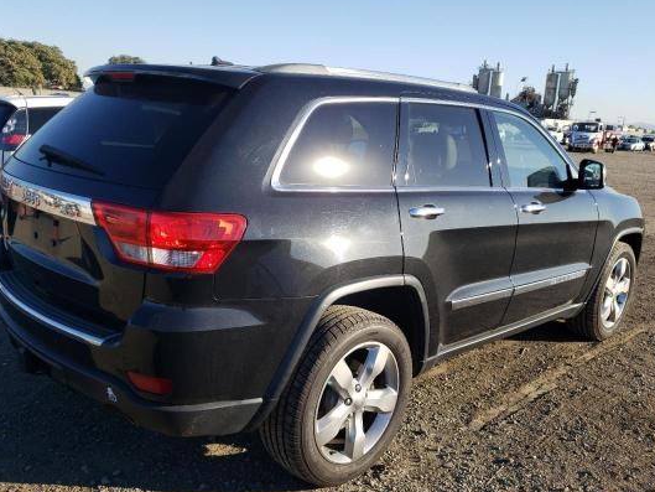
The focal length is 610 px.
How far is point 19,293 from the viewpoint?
289 centimetres

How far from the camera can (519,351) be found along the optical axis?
4.67 metres

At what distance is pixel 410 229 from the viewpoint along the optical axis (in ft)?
9.74

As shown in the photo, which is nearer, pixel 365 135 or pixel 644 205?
pixel 365 135

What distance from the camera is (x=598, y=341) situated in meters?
4.95

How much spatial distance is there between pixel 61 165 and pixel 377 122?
1.49m

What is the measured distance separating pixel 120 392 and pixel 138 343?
0.25 meters

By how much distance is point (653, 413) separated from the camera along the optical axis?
3.73 m

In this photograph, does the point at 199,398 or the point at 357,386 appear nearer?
the point at 199,398

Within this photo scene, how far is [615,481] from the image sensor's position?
2.99 metres

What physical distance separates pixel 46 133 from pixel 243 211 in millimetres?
1339

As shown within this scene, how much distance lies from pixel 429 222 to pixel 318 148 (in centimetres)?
72

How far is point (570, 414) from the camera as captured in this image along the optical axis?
366 cm

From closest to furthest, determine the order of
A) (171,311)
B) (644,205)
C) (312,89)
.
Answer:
(171,311), (312,89), (644,205)

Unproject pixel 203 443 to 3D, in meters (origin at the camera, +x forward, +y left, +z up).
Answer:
(3.16, 0.65, -1.03)

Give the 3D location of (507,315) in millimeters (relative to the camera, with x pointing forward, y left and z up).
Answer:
(3798, -1120, -433)

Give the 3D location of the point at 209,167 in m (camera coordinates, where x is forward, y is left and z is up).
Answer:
(2.38, 0.45, 0.30)

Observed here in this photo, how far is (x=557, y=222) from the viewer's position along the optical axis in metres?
4.08

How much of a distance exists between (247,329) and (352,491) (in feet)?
3.40

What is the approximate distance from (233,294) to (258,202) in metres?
0.38

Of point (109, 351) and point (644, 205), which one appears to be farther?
point (644, 205)

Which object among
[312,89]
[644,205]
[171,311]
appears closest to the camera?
[171,311]

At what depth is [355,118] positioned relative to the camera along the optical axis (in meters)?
2.94
